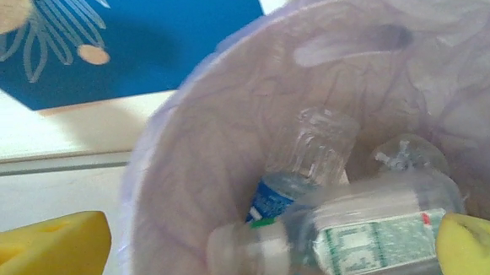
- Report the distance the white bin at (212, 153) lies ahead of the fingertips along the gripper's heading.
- 13.4 centimeters.
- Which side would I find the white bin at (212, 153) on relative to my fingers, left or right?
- Left.
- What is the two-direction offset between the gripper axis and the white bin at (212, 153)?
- Left by 4.4 centimeters, then down by 6.5 centimeters.
